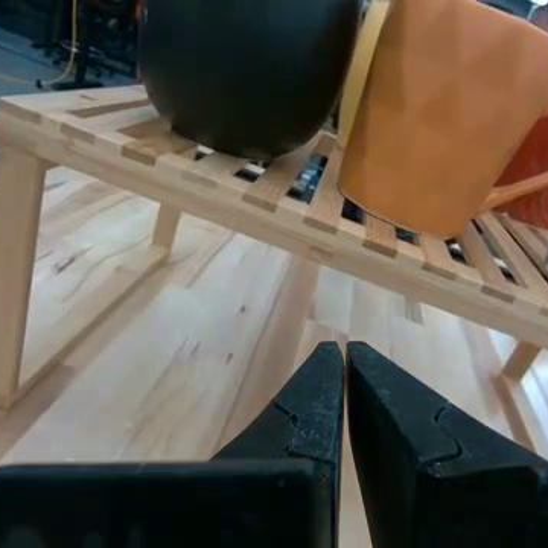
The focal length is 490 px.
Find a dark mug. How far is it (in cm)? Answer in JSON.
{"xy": [248, 69], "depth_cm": 21.8}
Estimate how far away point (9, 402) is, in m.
0.28
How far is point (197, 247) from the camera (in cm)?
54.5
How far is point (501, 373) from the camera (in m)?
0.53
